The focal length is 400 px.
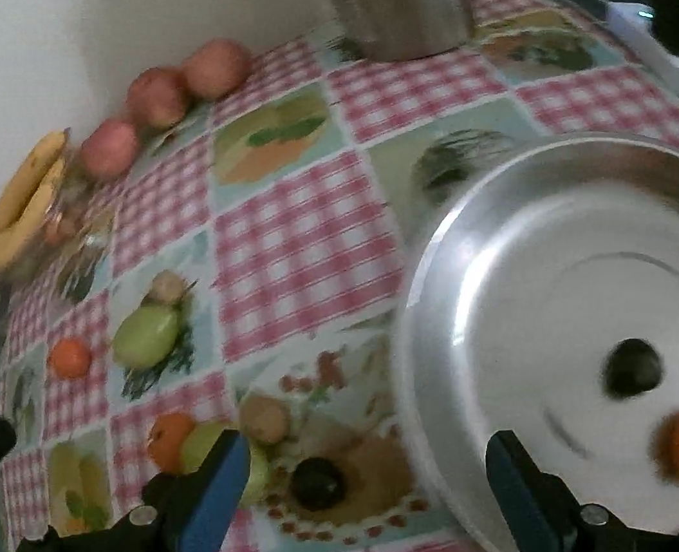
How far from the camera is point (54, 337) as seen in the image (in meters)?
0.333

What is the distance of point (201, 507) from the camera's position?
7.2 centimetres

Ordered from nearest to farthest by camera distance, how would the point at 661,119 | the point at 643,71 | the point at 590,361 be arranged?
the point at 590,361 < the point at 661,119 < the point at 643,71

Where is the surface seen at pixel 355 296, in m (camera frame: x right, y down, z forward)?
(0.009, 0.011, 0.218)

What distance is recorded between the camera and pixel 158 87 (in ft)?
1.219

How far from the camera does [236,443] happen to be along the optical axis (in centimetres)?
9.7

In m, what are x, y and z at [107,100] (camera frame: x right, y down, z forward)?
(-0.295, -0.234, 0.405)

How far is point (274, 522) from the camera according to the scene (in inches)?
6.90

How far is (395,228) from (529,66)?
0.186 metres

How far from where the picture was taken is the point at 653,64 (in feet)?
0.686

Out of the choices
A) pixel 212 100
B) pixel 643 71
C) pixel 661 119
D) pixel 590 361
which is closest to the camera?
pixel 590 361

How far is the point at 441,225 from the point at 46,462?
38.9 centimetres

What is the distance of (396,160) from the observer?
25.3 cm

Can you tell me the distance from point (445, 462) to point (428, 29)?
32.0cm

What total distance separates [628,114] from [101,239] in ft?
1.575

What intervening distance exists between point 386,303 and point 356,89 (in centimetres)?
19.9

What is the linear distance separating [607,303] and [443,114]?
169 mm

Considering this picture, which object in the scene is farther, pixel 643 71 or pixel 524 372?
pixel 643 71

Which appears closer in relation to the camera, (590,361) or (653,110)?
(590,361)

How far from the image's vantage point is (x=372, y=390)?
0.190 metres

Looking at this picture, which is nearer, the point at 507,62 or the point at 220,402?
the point at 220,402

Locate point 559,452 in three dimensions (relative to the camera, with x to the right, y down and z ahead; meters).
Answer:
(0.098, 0.076, 0.142)

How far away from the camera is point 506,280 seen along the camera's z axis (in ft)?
0.616
